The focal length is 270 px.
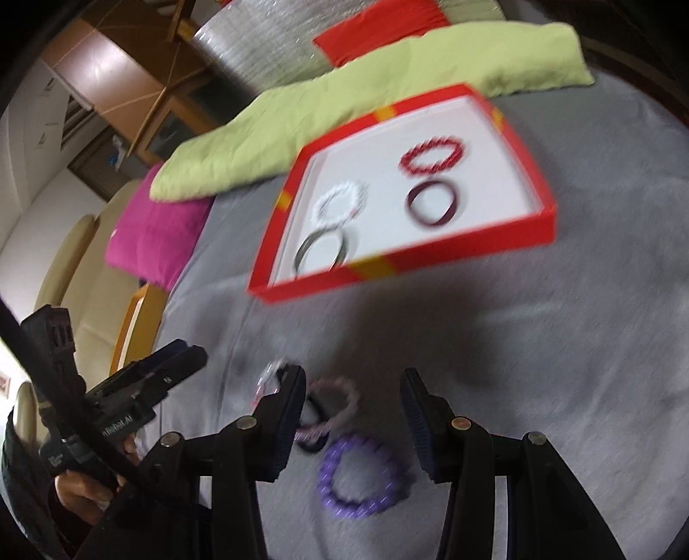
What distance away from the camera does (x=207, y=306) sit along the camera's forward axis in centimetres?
34.9

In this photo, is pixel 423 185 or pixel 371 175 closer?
pixel 423 185

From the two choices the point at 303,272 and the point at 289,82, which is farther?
the point at 289,82

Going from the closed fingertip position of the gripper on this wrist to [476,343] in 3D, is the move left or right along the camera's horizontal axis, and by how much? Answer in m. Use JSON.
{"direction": "right", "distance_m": 0.072}

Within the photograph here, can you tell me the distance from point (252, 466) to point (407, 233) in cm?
18.5

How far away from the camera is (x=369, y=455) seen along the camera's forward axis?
14.0cm

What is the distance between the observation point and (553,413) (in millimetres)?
96

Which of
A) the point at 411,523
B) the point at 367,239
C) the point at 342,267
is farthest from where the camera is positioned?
the point at 367,239

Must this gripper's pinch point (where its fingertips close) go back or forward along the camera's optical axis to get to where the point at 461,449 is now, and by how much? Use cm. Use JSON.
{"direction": "back", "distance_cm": 6.3}

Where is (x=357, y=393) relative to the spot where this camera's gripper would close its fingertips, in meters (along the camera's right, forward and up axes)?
(0.004, 0.035, -0.021)

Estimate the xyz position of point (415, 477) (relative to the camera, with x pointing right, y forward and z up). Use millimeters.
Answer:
(37, 120, -96)

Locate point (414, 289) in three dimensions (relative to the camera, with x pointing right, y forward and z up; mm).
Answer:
(45, 177, 10)

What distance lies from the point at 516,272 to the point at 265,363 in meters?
0.213

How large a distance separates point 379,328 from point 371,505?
0.116 m

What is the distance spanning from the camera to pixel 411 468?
4.88 inches

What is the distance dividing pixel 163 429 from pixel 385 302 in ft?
1.229

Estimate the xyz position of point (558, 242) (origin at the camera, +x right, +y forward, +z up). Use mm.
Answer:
(138, 131, 40)

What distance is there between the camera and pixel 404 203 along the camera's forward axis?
21.4 centimetres

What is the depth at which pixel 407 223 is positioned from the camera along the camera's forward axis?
7.98 inches

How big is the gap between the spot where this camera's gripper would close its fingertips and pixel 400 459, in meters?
0.059

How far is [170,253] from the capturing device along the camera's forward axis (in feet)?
1.631

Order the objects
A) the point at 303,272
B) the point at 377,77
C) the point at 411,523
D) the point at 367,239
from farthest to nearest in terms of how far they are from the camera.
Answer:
the point at 377,77
the point at 303,272
the point at 367,239
the point at 411,523

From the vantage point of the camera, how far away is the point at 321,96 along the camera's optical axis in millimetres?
319

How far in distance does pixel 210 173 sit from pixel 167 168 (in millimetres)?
172

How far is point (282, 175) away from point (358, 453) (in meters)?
0.443

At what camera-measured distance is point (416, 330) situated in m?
0.163

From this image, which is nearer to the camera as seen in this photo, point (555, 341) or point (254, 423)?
point (254, 423)
